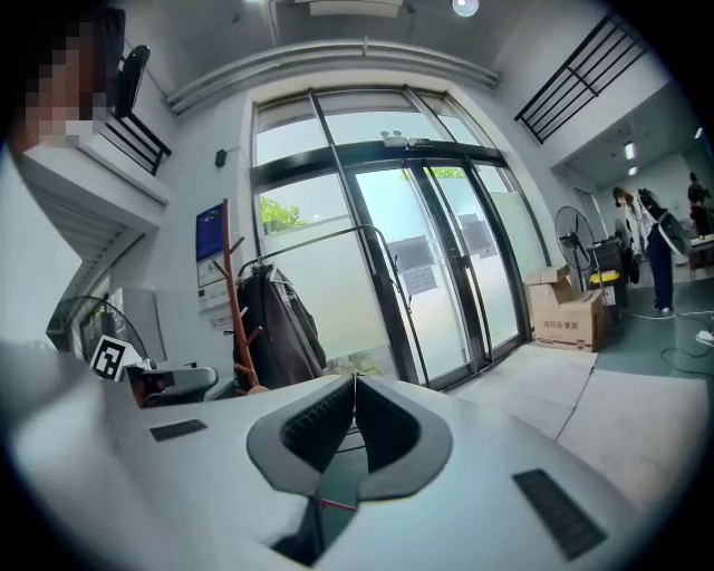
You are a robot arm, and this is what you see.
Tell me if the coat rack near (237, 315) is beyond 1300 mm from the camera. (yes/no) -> No
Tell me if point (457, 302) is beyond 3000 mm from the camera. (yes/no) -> No
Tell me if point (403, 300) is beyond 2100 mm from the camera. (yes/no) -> No
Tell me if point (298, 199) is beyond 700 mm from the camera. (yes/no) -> Yes
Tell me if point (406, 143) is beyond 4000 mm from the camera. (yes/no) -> No
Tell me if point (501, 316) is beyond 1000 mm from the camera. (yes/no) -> Yes
